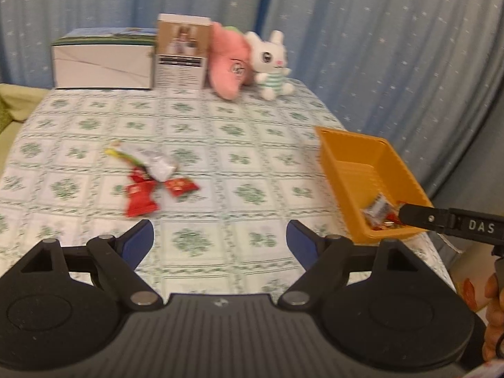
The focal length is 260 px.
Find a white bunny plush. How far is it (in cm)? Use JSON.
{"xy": [268, 59], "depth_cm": 65.1}
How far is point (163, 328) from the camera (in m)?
0.049
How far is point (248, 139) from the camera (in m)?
0.551
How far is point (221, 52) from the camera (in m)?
0.665
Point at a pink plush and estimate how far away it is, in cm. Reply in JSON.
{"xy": [230, 70], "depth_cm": 66.9}
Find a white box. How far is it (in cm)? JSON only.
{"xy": [91, 58], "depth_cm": 56.3}
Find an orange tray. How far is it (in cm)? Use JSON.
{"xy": [361, 166], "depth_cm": 55.5}
